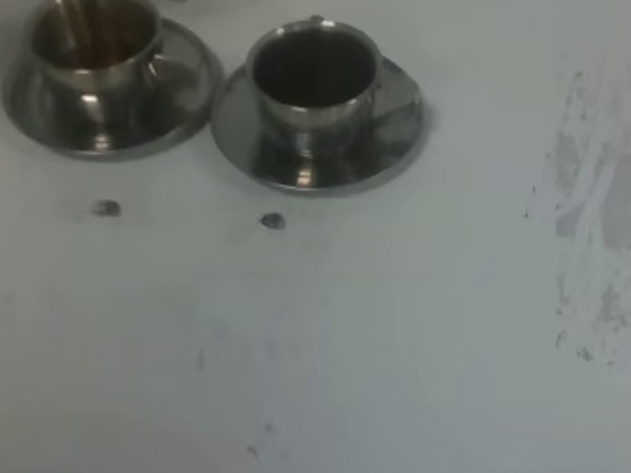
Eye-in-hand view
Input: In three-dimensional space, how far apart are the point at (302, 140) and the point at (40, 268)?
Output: Roughly 116 millimeters in a straight line.
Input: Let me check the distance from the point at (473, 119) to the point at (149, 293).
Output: Roughly 165 millimeters in a straight line.
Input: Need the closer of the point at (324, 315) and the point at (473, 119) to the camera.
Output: the point at (324, 315)
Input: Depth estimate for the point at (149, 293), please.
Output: It's 451 millimeters away.
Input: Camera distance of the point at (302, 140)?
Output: 476 millimeters, roughly.
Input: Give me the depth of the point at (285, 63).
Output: 491 millimeters from the camera.
